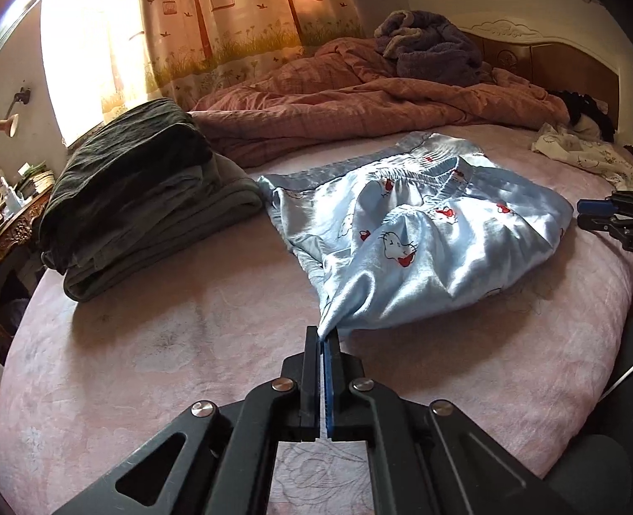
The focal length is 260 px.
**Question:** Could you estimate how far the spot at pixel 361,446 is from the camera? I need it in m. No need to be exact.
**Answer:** 0.10 m

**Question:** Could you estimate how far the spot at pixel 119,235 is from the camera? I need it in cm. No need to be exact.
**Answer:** 22 cm

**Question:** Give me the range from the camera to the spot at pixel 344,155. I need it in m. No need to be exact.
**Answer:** 0.41 m

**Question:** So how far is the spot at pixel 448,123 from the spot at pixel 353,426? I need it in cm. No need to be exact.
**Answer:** 66 cm

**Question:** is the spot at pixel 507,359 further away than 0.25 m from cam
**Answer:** no

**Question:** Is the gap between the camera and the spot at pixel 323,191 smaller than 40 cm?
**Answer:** yes

